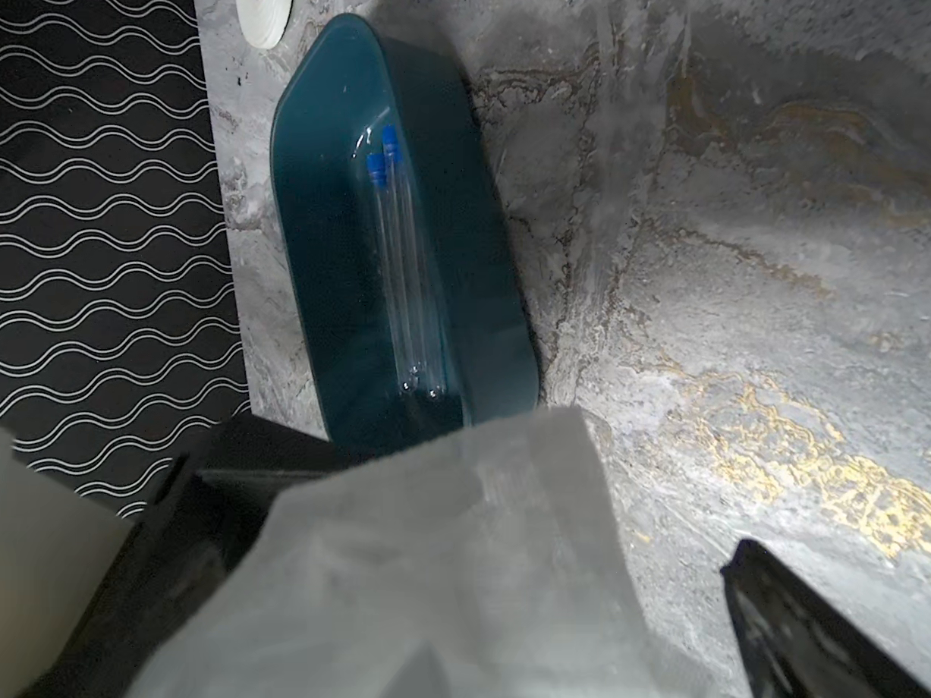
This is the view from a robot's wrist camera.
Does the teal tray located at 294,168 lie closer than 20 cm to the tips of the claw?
no
